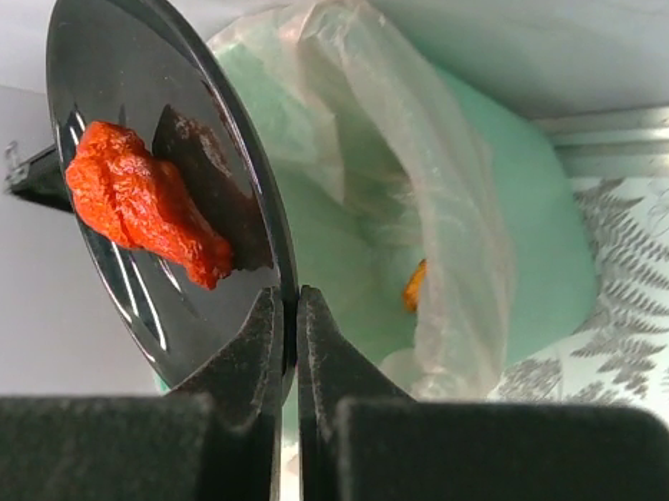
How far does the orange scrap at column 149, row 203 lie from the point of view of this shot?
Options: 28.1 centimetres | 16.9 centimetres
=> 16.9 centimetres
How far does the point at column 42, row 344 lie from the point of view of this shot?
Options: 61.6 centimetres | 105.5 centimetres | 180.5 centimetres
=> 61.6 centimetres
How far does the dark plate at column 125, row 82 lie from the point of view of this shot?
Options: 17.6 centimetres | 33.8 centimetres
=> 17.6 centimetres
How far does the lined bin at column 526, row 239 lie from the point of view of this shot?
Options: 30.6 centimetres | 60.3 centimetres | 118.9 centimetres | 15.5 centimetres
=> 30.6 centimetres
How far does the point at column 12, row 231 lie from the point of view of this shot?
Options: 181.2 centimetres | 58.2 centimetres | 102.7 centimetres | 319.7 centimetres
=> 58.2 centimetres
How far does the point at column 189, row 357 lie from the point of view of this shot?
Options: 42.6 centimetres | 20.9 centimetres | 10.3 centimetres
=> 20.9 centimetres
